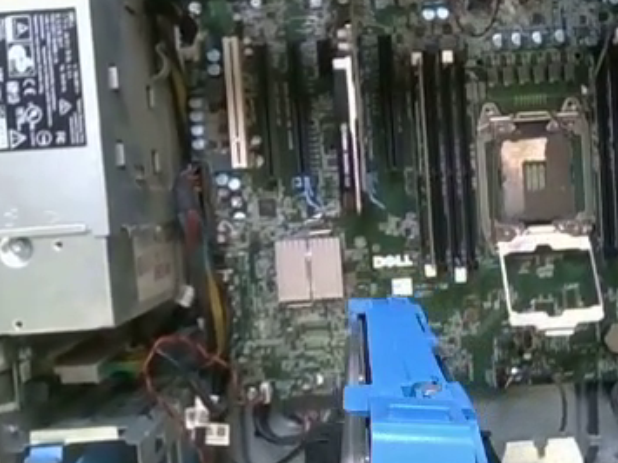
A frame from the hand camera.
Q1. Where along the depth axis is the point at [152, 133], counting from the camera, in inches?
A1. 16.4 in

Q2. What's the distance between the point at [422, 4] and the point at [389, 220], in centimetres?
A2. 14.7 cm

